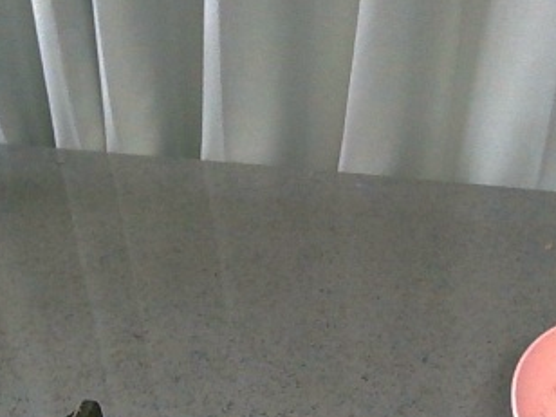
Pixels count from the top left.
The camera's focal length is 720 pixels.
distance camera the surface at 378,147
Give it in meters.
Depth: 0.741 meters.
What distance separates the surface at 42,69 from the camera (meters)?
It's about 0.825 meters away.
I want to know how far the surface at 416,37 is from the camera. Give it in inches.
The camera is 26.8 inches from the surface at 416,37.
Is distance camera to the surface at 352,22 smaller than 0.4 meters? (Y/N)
N
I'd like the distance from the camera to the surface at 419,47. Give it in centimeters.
I'd say 68.8 centimeters.
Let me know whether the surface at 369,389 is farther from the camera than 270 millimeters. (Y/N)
Y
